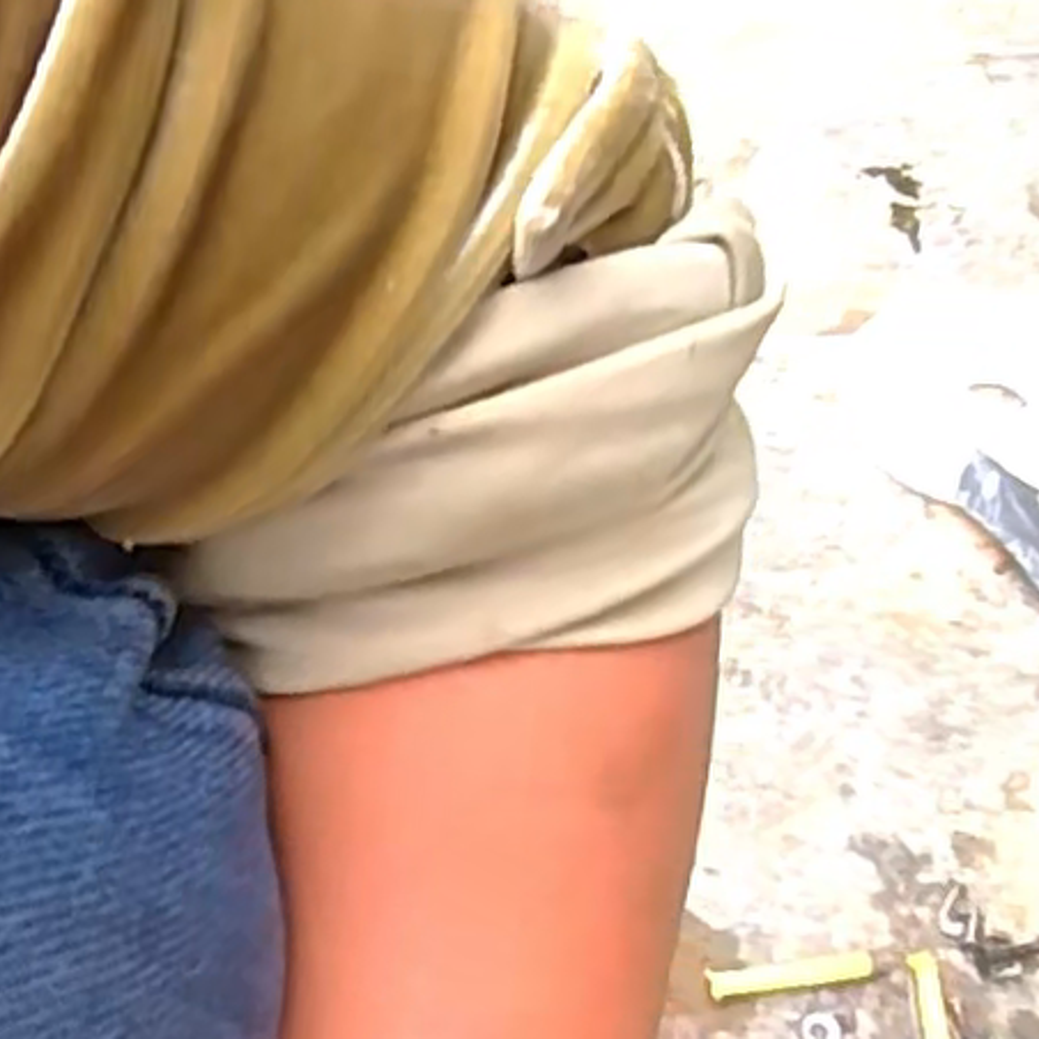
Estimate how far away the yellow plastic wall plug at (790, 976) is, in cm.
55.7
